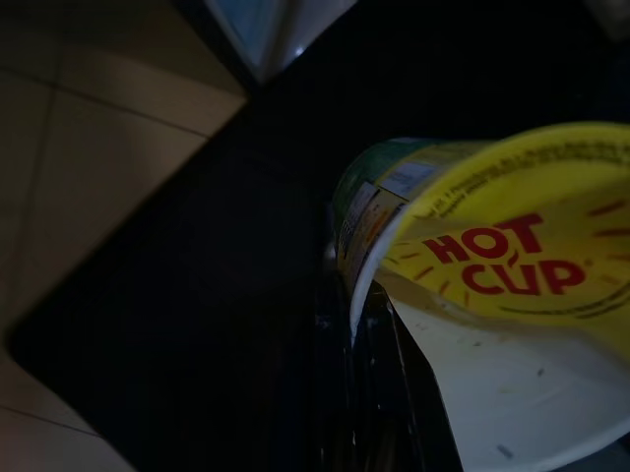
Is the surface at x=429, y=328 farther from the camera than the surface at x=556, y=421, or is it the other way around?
I'd go with the surface at x=429, y=328.
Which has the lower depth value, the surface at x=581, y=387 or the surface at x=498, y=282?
That's the surface at x=581, y=387.
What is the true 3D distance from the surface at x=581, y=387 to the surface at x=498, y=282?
It's about 43 mm.
